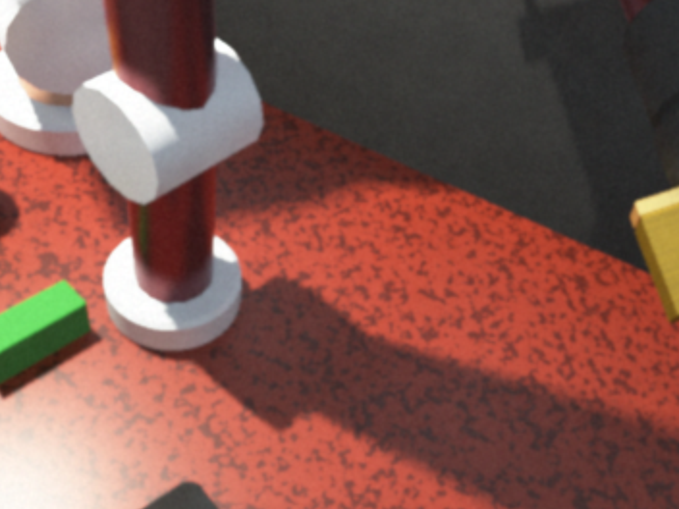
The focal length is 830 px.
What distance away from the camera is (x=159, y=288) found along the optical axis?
2.024 feet

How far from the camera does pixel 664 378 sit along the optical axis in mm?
688

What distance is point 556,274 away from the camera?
2.451 ft

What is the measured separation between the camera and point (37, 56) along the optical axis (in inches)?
26.68

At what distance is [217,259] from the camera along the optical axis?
662mm

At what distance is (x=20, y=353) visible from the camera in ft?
1.976

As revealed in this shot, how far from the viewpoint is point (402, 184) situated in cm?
79.5

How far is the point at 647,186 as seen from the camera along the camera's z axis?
40.65 inches
